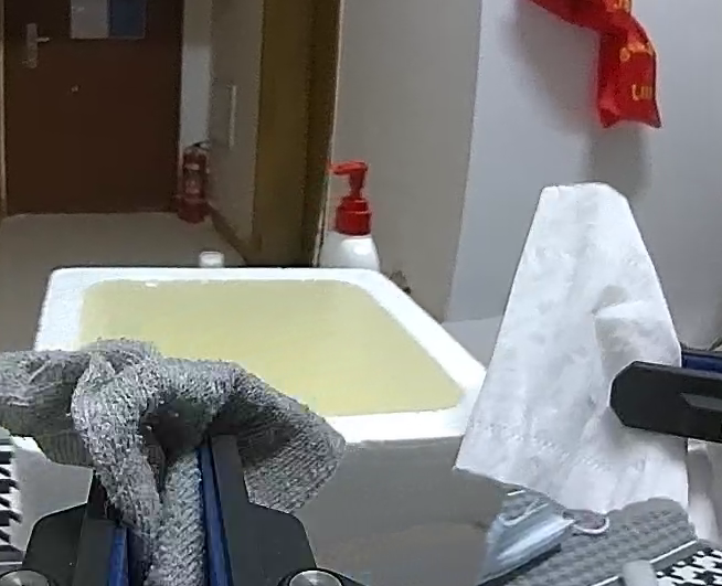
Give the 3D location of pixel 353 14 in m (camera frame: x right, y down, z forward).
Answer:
(0.014, -0.887, 2.077)

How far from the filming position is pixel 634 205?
1892 millimetres

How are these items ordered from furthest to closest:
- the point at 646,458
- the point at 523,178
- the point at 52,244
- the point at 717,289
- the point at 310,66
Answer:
the point at 52,244
the point at 310,66
the point at 717,289
the point at 523,178
the point at 646,458

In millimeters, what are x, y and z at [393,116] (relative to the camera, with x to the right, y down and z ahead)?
(108, -499, 1916)

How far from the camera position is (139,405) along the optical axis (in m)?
0.10

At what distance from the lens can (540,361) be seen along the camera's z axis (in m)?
0.20

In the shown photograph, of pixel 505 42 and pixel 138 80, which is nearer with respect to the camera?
pixel 505 42

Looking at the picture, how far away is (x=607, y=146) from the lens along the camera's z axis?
1774 millimetres

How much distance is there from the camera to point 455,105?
1.63 meters

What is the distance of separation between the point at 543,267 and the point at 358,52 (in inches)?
79.20

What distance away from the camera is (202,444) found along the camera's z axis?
4.52 inches

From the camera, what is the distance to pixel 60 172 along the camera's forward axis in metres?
3.64

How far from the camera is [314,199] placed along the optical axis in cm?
272.3

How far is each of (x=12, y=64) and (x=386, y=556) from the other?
3.88 meters

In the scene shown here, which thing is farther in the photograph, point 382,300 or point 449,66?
point 449,66

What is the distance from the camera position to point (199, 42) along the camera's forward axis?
3.73 meters

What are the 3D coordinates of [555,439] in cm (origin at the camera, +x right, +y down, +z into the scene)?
(5.8, 4.1, 18.9)

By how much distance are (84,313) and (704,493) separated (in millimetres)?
269

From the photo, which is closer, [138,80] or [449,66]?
[449,66]

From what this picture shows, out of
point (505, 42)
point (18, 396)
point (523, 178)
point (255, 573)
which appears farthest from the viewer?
point (523, 178)

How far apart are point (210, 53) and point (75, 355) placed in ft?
13.11

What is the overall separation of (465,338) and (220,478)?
647mm

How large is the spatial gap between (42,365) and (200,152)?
3901mm
